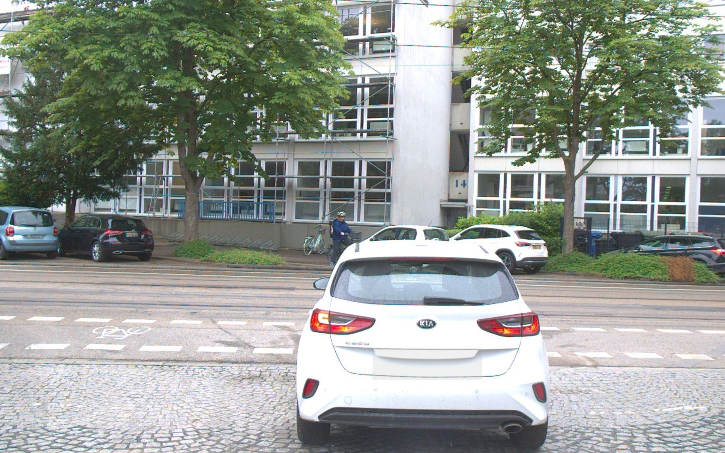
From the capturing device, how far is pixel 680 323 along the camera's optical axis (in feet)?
36.9

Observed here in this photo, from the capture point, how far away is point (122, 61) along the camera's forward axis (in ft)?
64.6

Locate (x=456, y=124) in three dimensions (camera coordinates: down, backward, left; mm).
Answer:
(-5455, -36926, -5261)

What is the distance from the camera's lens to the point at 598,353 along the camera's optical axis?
877cm

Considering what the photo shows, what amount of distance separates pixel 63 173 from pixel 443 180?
62.8 feet

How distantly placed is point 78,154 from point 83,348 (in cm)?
2024

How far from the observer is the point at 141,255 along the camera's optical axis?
2172 cm

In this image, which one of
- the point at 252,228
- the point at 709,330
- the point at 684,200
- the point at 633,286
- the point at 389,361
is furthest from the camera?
the point at 684,200

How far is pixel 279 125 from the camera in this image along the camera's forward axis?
27.5 meters

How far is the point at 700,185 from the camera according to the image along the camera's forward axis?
32.9 metres

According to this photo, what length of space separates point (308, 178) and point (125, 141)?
829 centimetres

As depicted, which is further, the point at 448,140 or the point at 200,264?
the point at 448,140

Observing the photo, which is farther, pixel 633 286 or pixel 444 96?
pixel 444 96

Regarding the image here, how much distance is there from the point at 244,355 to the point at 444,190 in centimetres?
2913

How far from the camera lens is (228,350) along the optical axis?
27.7 ft

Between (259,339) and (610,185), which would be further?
(610,185)

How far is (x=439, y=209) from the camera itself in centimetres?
3589

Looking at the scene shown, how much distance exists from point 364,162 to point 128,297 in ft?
63.4

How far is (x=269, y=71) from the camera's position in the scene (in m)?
22.1

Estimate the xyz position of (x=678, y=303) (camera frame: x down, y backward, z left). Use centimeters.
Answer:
(158, -1416, -681)

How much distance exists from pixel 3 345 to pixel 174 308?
322cm

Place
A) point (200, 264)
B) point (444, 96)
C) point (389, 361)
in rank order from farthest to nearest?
point (444, 96), point (200, 264), point (389, 361)

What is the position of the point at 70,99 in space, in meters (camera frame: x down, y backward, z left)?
(-4.08, -22.39, 9.84)
